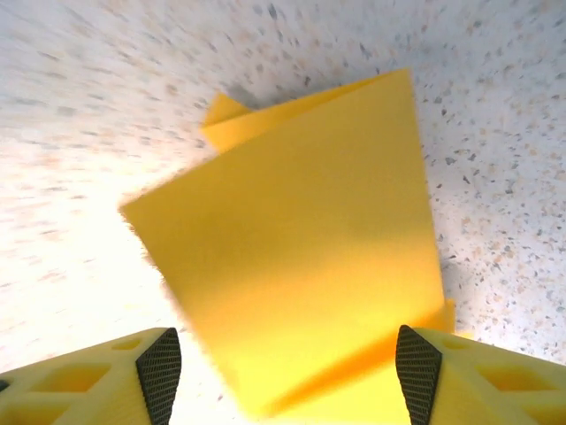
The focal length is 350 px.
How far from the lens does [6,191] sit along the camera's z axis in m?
0.16

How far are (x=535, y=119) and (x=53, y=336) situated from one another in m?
0.26

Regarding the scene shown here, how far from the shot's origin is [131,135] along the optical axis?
0.497 ft

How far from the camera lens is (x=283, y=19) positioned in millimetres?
138

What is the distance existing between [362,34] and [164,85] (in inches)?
3.32

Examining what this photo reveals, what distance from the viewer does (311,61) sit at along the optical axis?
0.14 meters

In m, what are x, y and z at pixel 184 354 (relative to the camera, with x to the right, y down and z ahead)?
(-0.053, 0.073, 0.182)

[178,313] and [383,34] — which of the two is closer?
[383,34]

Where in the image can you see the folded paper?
[304, 248]

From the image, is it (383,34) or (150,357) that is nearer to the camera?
(150,357)

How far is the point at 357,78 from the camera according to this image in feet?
0.47

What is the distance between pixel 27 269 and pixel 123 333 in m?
0.06

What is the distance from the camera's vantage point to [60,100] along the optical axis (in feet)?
0.48

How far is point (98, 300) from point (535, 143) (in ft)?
0.72

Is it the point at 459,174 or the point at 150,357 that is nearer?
the point at 150,357

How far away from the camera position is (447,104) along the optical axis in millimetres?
146

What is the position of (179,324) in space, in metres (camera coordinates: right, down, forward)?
(-0.054, 0.056, 0.178)

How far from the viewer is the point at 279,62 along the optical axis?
143 millimetres
